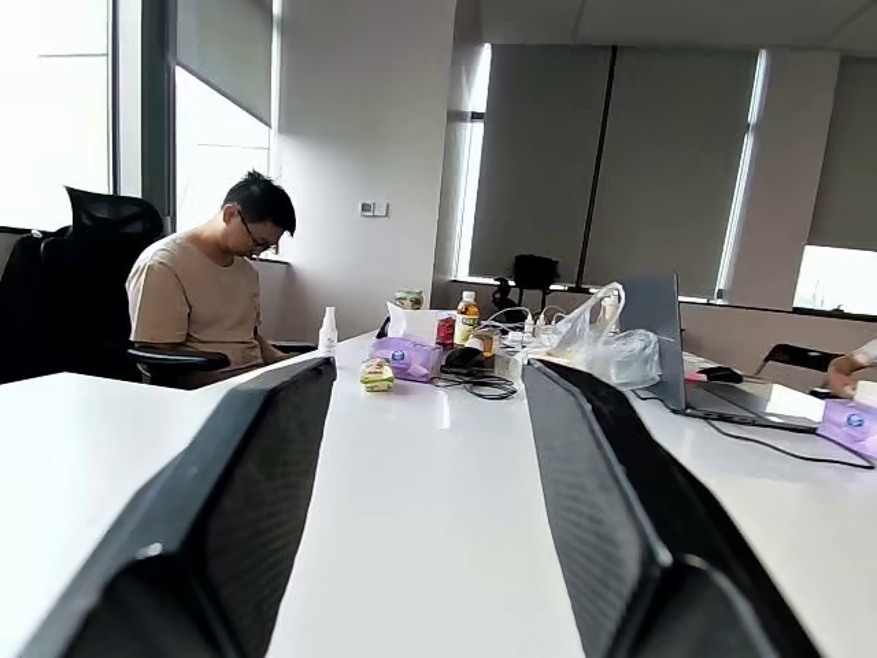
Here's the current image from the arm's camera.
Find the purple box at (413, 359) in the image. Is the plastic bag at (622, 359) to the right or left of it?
right
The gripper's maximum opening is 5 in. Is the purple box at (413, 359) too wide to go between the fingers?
no
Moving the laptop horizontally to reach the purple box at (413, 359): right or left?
left
